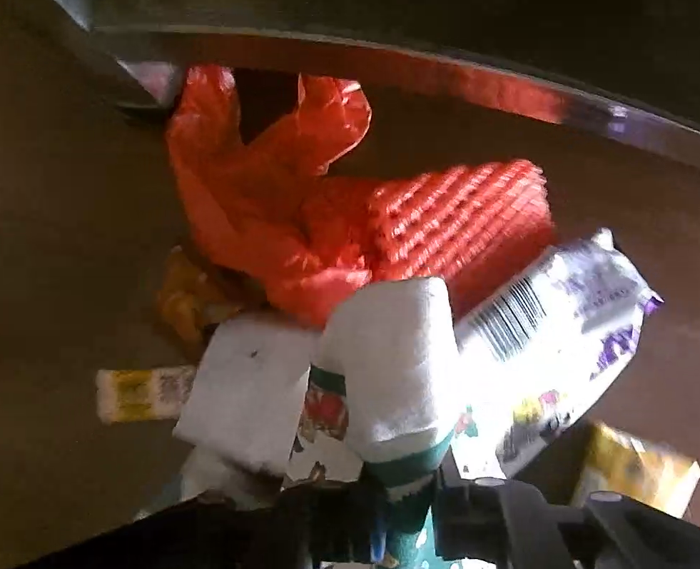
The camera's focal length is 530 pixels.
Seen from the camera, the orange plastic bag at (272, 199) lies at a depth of 9.7 inches.
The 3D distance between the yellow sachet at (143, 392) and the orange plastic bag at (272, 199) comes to 5.0 inches.
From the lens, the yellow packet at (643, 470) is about 8.5 inches away.
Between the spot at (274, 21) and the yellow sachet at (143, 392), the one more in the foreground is the spot at (274, 21).
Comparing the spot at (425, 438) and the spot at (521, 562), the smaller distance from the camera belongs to the spot at (521, 562).
